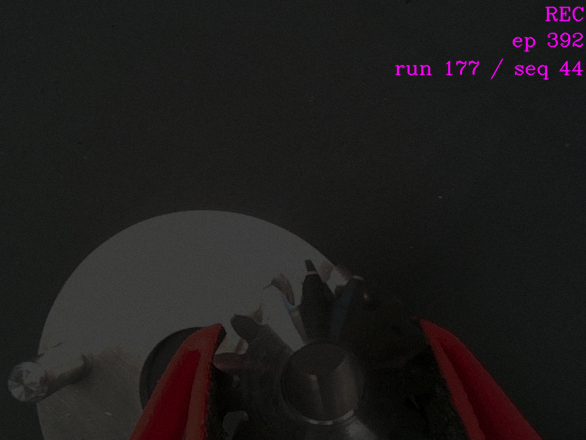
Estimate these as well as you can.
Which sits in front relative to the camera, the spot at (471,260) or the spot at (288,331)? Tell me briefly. That would be the spot at (288,331).
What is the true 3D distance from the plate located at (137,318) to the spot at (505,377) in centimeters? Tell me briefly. Around 13.6 centimetres, point to point.
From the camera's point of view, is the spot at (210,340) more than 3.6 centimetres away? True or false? true
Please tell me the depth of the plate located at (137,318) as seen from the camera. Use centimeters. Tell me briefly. It's 14.8 centimetres away.
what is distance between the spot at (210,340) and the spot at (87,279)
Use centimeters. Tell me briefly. Estimated: 9.0 centimetres.
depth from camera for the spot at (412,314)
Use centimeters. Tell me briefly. Maybe 15.1 centimetres.
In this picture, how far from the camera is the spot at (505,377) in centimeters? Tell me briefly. Maybe 14.8 centimetres.
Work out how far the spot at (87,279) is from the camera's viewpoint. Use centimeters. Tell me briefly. 15.0 centimetres.
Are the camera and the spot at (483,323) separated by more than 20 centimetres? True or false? false
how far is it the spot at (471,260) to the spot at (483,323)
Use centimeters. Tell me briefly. It comes to 2.3 centimetres.
